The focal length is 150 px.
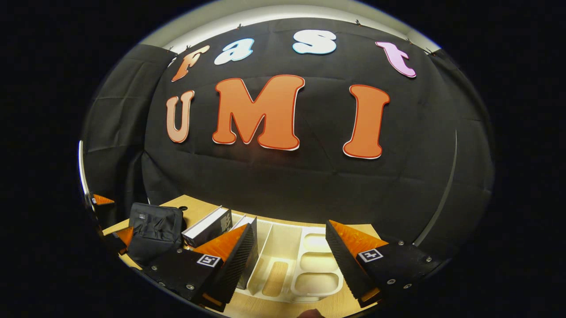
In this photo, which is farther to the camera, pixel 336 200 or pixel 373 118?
pixel 336 200

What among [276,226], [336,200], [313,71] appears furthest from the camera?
[336,200]

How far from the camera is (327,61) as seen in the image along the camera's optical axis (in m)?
0.384

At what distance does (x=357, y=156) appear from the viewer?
1.516 feet

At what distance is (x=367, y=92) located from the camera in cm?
38.8

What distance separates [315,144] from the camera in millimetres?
473

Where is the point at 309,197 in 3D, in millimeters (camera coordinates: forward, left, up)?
(555, -104, -155)

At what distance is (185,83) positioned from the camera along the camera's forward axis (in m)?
0.490

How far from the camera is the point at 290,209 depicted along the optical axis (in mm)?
594

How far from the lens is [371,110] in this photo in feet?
1.325

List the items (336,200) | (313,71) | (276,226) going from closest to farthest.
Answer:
(276,226) → (313,71) → (336,200)

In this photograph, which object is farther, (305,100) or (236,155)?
(236,155)

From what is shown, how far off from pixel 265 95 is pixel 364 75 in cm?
39.2

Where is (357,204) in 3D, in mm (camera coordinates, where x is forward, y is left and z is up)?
(531, -321, -200)

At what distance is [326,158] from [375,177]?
22.7cm

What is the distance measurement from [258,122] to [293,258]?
1.730ft

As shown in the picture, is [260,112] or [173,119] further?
[173,119]

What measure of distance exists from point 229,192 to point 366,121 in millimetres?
664

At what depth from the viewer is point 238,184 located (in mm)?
594

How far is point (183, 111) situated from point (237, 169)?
43.1 cm

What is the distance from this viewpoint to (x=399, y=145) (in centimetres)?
42.2

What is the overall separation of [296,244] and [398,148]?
54.2 cm

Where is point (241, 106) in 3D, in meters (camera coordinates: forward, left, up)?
(0.466, 0.153, 0.236)
